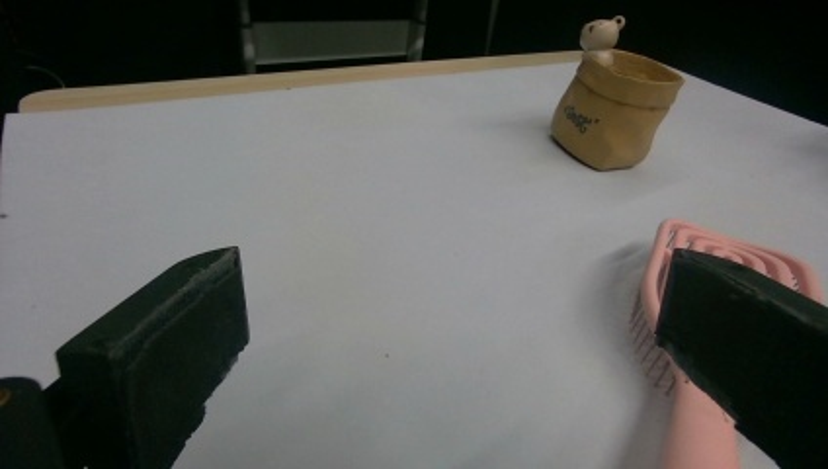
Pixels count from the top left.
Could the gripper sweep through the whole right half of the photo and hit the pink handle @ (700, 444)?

yes

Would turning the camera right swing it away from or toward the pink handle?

toward

